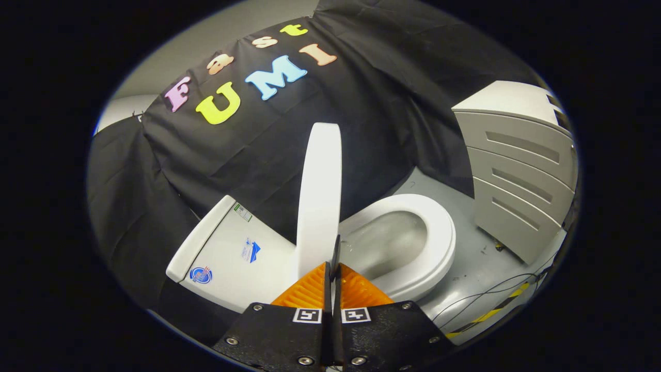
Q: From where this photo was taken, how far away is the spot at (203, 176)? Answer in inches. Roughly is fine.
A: Around 32 inches.
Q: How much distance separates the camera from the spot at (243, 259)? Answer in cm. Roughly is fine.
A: I'd estimate 35 centimeters.
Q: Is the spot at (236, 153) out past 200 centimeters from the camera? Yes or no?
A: no
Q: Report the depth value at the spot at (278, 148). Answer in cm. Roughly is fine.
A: Estimated at 95 centimeters.
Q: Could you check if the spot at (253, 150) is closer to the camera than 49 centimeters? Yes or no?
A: no
